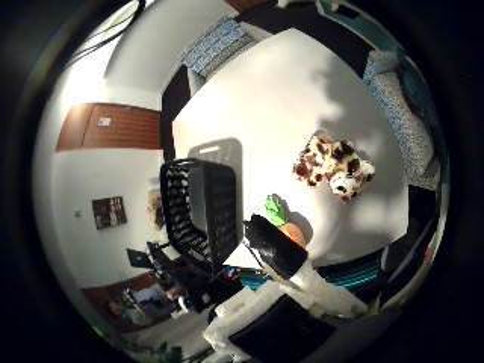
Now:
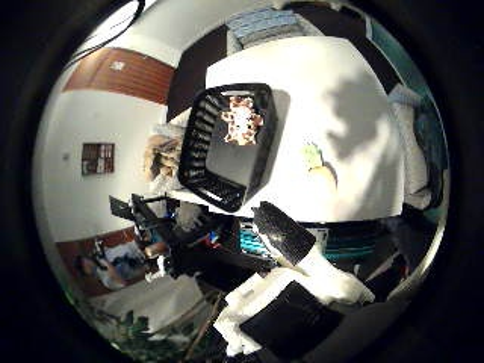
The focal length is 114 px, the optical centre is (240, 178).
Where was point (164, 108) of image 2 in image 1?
[159, 153]
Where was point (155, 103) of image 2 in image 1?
[150, 150]
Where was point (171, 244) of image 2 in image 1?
[187, 286]
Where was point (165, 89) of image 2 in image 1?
[156, 135]
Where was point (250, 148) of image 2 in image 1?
hidden
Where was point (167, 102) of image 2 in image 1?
[161, 146]
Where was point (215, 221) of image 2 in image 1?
hidden
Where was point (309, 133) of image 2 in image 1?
[268, 184]
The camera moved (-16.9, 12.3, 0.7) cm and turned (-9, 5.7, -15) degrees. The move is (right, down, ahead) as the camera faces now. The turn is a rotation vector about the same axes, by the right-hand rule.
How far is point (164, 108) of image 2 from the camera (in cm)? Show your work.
In image 1: (159, 153)
Lens distortion: too large to triangulate
Depth ≈ 207.8 cm
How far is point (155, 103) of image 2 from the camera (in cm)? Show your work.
In image 1: (150, 150)
Lens distortion: too large to triangulate
Depth ≈ 185.1 cm
